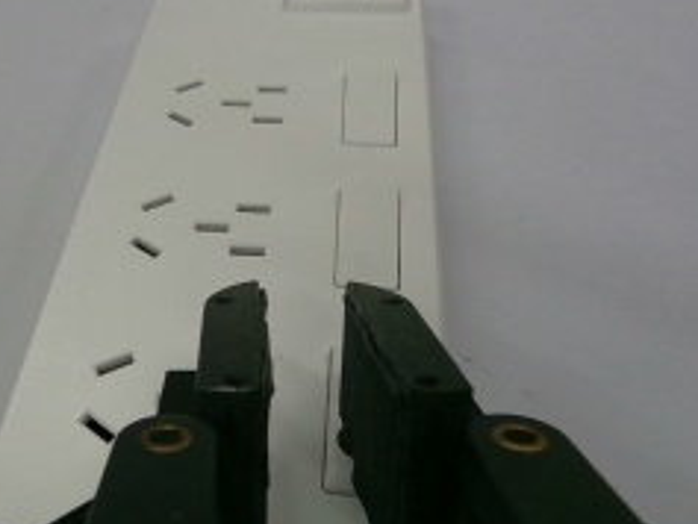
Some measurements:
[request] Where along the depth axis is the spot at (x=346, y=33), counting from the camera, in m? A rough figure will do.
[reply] 0.19m, roughly.
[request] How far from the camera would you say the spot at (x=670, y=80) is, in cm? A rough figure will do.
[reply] The camera is 22cm from the spot at (x=670, y=80).
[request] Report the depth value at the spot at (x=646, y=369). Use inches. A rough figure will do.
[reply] Approximately 6in.
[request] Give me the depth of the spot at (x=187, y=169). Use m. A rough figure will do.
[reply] The depth is 0.16m.
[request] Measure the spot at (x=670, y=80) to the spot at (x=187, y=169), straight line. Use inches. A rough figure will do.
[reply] I get 6in.
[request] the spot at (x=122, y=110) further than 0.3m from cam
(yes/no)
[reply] no
